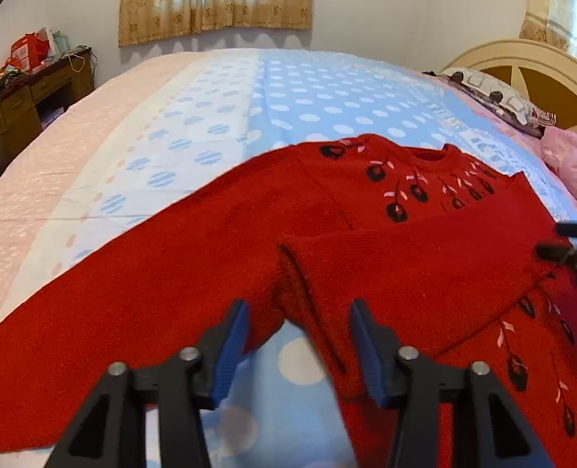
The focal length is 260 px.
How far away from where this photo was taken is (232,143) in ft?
0.89

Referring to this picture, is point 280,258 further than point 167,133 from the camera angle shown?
No

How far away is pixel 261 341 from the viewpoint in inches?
4.95

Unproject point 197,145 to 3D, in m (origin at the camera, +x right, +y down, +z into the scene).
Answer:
(-0.104, -0.101, 0.266)

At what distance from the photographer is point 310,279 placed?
0.461 ft

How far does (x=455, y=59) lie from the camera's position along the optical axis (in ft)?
3.60

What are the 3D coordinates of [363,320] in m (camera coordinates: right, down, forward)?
(0.030, 0.035, 0.095)

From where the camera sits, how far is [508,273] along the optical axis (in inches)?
5.98

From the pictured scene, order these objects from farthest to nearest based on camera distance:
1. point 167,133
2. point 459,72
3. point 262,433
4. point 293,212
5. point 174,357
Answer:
point 459,72
point 167,133
point 293,212
point 262,433
point 174,357

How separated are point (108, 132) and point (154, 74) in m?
0.42

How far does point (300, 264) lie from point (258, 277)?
0.03 m

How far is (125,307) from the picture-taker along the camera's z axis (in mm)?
126

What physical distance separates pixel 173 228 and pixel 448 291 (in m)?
0.20

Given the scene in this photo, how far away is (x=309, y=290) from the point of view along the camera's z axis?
139 mm

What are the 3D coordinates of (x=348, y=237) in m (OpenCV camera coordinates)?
(0.039, 0.002, 0.164)

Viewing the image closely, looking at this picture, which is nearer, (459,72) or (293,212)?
(293,212)

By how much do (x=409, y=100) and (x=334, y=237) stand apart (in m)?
0.52

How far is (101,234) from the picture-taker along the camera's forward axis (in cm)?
16.9

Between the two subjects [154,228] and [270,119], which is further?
[270,119]

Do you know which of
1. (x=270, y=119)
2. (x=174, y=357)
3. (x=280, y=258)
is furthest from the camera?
(x=270, y=119)

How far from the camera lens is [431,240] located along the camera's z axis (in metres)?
0.18

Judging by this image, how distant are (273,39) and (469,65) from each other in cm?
135.9

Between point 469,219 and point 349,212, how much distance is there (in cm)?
12.9
